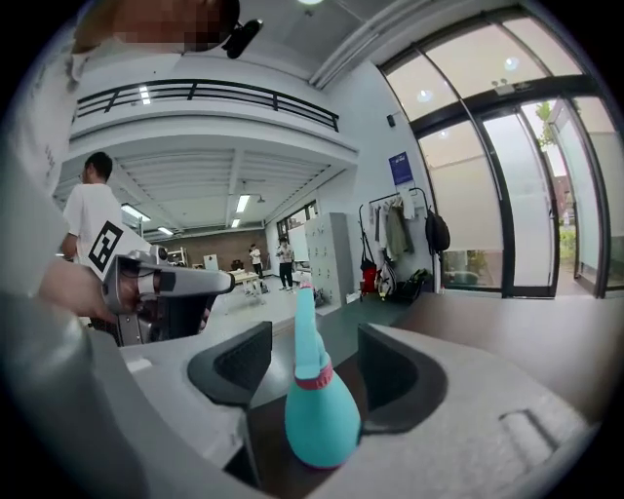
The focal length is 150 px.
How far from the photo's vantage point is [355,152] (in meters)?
2.295

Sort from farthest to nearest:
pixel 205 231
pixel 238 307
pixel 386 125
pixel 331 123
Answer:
pixel 205 231 > pixel 238 307 > pixel 331 123 > pixel 386 125

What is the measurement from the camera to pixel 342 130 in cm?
238.1

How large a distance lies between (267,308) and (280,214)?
10.853 feet

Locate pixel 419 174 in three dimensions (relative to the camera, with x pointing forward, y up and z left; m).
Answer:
(1.583, 1.028, -1.399)

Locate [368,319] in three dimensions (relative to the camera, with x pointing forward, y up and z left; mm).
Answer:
(1665, -818, -661)

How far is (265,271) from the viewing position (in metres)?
6.066

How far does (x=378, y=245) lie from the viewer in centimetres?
190.3

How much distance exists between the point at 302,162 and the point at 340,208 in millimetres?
1153

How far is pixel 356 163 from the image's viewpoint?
2.308 metres

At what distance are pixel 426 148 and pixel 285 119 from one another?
2044 mm

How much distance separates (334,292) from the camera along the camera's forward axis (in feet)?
8.946

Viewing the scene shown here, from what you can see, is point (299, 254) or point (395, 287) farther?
point (299, 254)

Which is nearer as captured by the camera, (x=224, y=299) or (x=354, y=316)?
(x=354, y=316)

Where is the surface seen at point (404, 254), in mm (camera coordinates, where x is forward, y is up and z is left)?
(1969, -35, -1316)

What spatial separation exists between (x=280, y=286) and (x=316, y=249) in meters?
2.648

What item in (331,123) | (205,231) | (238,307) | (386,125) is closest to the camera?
(386,125)

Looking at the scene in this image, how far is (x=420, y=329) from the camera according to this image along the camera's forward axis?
29.3 centimetres

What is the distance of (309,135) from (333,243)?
5.704 feet

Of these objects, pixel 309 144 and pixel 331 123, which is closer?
pixel 309 144

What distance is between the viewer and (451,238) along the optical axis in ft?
5.328

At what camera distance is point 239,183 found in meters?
2.789

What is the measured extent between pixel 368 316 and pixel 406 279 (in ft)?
2.753
